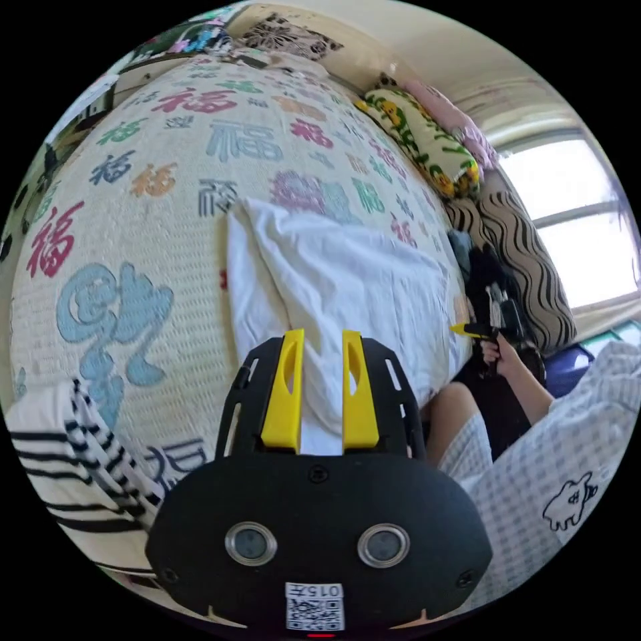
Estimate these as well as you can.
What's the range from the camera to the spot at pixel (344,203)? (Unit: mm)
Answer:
340mm
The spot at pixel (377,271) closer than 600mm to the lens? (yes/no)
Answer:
yes
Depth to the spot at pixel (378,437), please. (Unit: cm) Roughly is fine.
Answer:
6cm
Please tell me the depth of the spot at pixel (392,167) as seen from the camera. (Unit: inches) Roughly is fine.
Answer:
22in
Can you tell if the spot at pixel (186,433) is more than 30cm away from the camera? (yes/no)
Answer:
no
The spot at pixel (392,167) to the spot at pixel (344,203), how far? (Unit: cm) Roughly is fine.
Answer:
49cm
